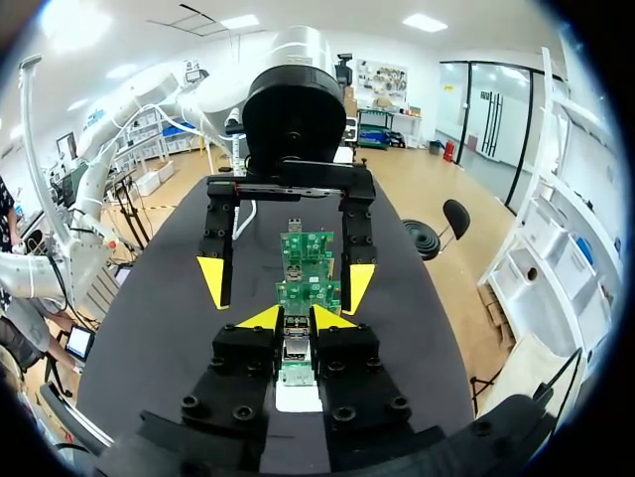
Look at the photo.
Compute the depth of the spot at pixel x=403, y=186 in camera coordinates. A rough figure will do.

238 cm

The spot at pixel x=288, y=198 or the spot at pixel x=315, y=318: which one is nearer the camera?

the spot at pixel x=315, y=318

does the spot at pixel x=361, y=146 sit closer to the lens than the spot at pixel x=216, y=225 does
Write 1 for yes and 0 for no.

0

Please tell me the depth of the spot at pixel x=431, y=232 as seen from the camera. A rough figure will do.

109 cm

